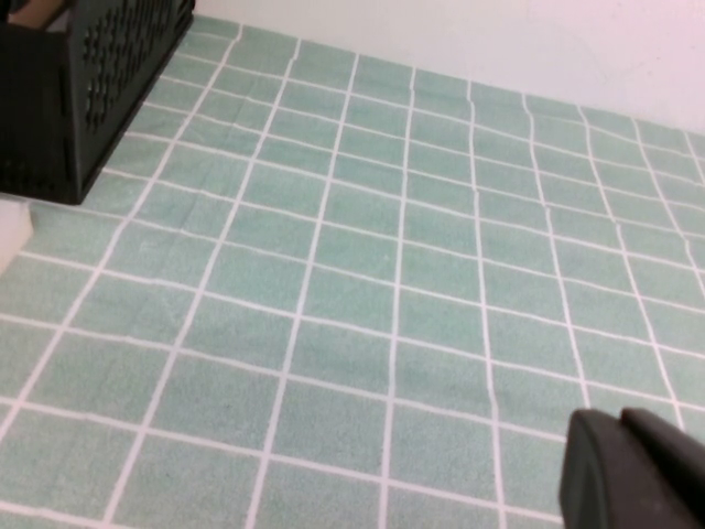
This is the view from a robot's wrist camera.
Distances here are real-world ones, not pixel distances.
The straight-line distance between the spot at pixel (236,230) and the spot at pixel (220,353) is 0.08 m.
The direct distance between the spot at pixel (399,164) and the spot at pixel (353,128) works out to 0.04 m.
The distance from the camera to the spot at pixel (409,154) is 0.41 m.
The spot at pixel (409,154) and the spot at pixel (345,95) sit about 0.07 m from each other.
